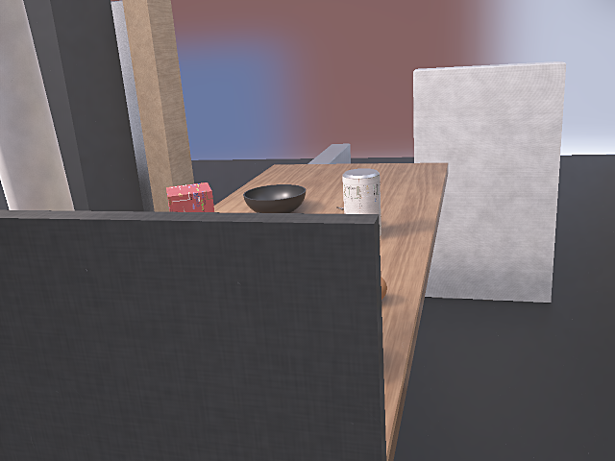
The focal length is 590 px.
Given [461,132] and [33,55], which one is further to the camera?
[461,132]

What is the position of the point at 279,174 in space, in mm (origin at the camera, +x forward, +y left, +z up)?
(1656, 79, 156)

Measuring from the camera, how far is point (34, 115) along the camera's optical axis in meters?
0.67

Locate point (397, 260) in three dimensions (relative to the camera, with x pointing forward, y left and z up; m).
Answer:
(0.970, -0.147, -0.049)

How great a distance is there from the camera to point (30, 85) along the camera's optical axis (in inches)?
25.74

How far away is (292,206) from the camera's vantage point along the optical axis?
1.24 meters

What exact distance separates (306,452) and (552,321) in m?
2.07

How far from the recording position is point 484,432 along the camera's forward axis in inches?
65.76

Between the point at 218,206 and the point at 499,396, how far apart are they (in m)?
1.08

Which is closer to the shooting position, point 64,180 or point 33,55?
point 33,55

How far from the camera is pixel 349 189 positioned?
1.04m

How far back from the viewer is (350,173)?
1.05 metres

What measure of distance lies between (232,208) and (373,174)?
0.42 metres

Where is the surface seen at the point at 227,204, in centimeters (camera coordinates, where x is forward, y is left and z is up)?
(138.6, 18.7, 6.2)

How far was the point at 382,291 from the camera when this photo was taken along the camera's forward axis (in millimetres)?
808

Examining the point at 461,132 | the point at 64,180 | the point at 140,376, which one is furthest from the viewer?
the point at 461,132

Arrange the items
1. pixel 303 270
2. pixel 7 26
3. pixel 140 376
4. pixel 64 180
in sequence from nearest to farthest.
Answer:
pixel 303 270, pixel 140 376, pixel 7 26, pixel 64 180

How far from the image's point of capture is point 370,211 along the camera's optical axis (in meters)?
1.05

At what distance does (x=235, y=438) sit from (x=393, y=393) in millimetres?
225

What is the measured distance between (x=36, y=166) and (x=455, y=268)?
6.633 feet

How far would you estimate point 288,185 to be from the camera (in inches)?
52.37

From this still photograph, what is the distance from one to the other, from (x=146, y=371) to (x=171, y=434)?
0.183 ft
